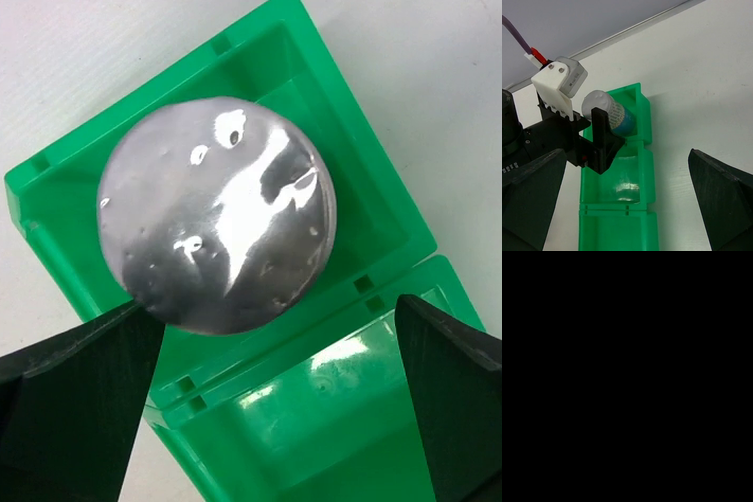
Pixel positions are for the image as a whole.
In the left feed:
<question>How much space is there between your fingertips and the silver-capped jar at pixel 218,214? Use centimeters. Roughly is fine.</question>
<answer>7 centimeters</answer>
